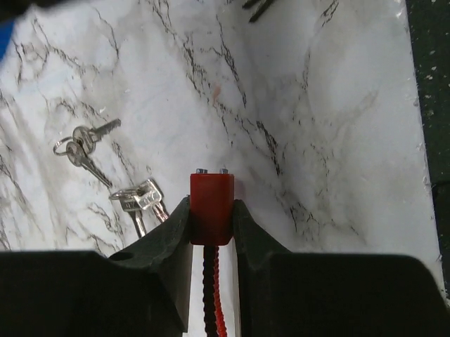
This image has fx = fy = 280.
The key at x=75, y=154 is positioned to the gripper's left.
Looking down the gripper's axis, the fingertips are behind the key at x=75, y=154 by 0.056 metres.
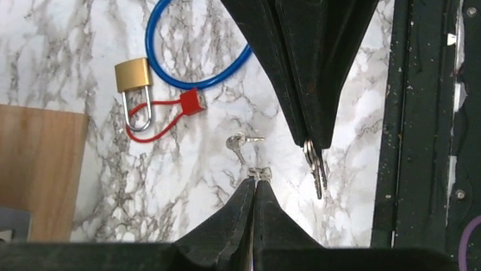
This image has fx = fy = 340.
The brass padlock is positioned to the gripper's left.
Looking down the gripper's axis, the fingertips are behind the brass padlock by 0.340 metres.
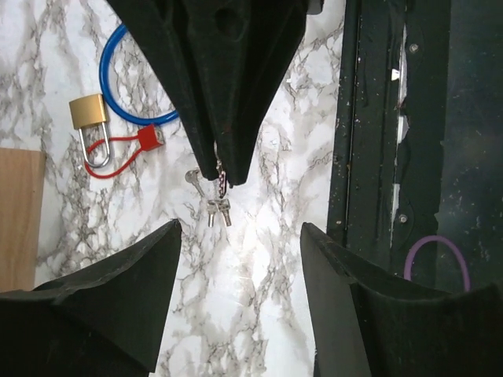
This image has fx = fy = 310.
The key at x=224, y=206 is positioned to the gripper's left.
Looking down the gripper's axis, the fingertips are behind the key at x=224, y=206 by 0.203 metres.
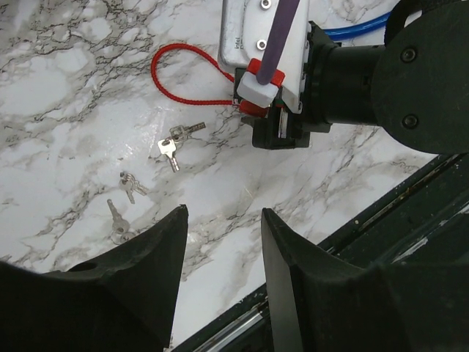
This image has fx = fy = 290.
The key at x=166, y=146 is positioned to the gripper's left.
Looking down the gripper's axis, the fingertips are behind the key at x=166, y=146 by 0.163 metres.
